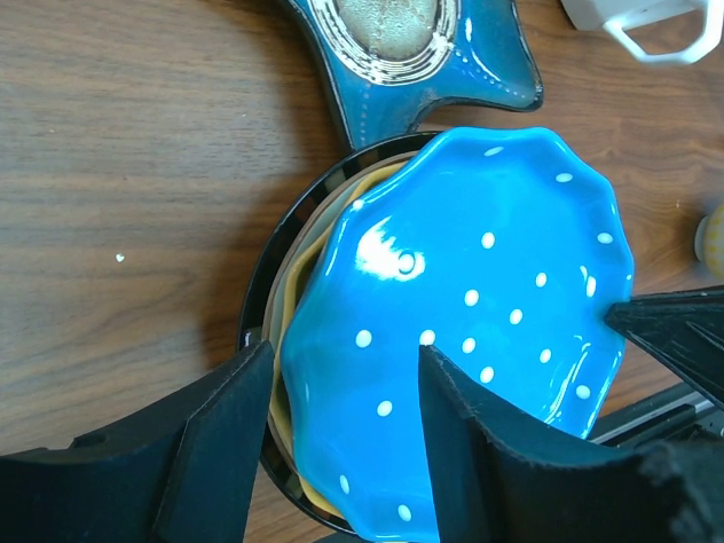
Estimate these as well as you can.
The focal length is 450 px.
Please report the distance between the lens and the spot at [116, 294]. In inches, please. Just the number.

8.4

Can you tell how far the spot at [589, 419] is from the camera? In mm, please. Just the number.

244

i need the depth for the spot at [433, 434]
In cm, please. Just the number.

11.2

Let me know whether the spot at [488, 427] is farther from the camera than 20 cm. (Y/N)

N.

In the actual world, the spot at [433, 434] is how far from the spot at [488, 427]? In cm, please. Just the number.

3.7

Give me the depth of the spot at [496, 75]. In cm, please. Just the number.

28.1

